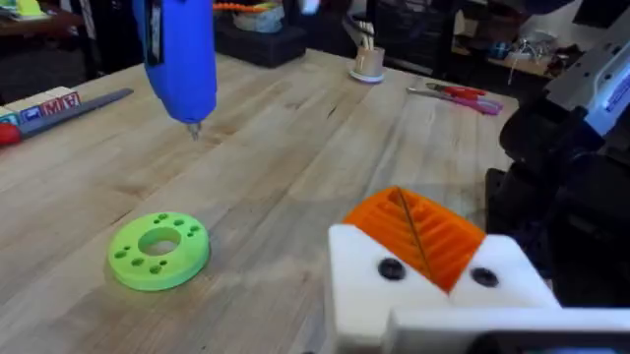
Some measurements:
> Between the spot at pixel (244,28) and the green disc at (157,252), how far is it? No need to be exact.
64 cm
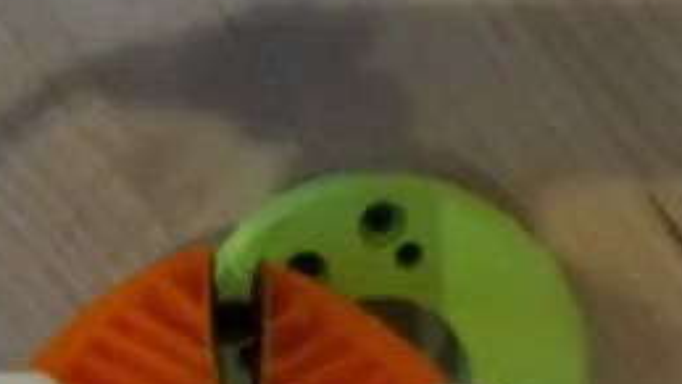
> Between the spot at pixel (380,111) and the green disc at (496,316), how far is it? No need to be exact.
5 cm
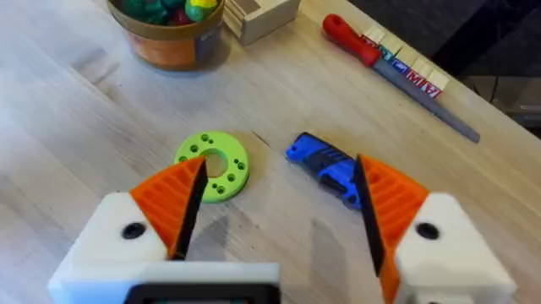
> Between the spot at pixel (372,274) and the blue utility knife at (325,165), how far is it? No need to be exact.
14 cm
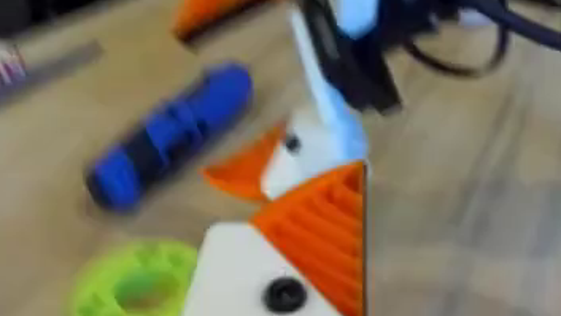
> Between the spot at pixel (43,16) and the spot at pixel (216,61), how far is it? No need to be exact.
242 cm
